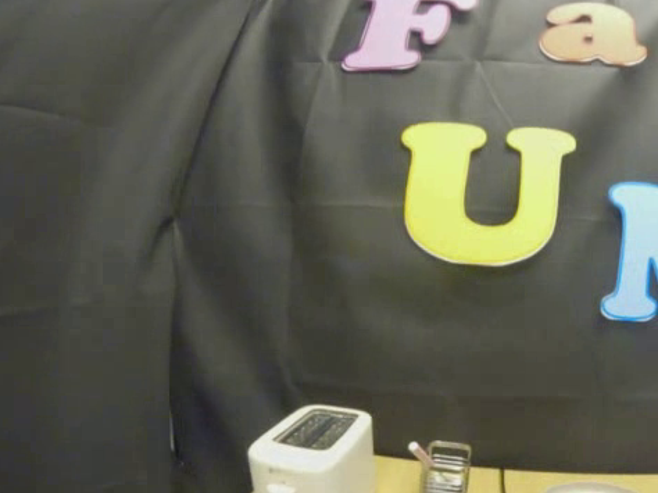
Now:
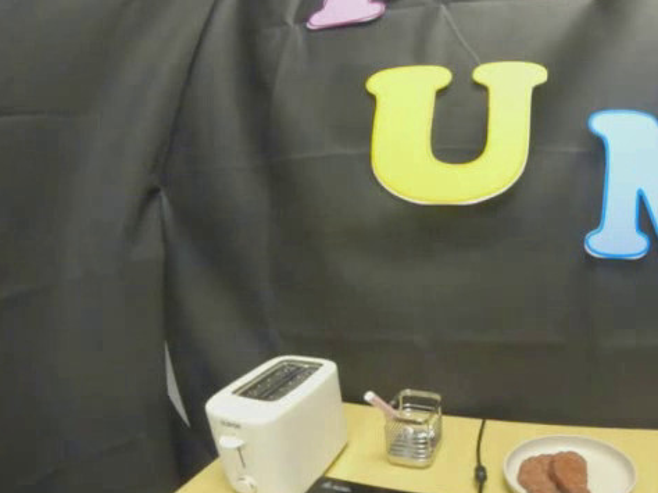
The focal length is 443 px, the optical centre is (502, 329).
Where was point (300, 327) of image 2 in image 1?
[317, 375]
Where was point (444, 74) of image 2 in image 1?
[479, 134]
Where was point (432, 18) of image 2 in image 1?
[467, 74]
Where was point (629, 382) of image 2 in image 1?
[635, 431]
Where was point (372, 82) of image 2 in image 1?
[408, 135]
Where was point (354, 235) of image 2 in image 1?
[381, 286]
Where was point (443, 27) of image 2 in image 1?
[477, 84]
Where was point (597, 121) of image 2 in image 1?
[616, 192]
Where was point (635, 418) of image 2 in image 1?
[638, 464]
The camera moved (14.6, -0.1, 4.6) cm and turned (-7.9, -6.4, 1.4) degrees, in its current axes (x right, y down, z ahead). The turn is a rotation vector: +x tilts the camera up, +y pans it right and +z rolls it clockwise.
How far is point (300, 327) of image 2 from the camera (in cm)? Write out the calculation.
Same point in image 1: (317, 375)
Lens distortion: too large to triangulate
Depth by eye ≈ 91.4 cm
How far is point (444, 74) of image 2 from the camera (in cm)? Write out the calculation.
Same point in image 1: (479, 134)
Lens distortion: too large to triangulate
Depth by eye ≈ 74.4 cm
